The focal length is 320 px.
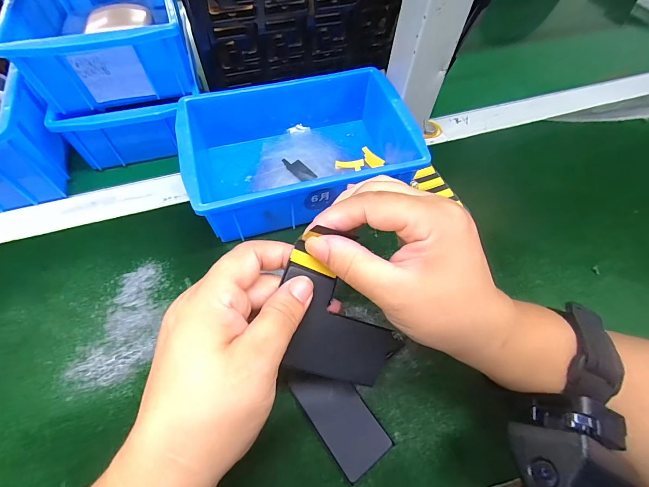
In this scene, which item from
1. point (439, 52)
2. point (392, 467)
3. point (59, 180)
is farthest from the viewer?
point (59, 180)

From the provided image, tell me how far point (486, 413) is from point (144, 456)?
0.677ft

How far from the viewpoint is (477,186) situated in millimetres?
321

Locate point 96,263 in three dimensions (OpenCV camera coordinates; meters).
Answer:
(-0.196, 0.018, 0.272)

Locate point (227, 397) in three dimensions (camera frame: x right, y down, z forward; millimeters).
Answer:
(-38, 60, 123)

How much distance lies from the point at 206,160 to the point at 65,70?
12.5 centimetres

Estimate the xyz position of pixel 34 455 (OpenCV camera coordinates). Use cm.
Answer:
(-18.3, 13.3, 19.9)

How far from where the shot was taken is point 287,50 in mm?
315

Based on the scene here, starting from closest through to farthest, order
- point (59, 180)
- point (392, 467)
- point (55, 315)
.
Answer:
point (392, 467) → point (55, 315) → point (59, 180)

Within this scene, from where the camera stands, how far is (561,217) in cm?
31.0

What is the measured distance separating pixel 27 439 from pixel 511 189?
438 mm

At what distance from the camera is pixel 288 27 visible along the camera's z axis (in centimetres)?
29.4

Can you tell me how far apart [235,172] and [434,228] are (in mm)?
235

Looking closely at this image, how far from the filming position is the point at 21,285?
0.263m

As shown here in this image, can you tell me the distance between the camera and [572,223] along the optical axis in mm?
310

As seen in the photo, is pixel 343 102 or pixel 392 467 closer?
pixel 392 467

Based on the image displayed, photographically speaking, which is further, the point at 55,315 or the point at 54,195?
the point at 54,195

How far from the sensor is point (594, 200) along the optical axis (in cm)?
31.7

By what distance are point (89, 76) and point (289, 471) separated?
1.120ft

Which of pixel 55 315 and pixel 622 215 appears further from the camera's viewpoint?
pixel 622 215

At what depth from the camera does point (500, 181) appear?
0.327 m

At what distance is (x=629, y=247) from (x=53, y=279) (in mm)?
513

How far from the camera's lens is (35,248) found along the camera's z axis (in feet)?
0.926
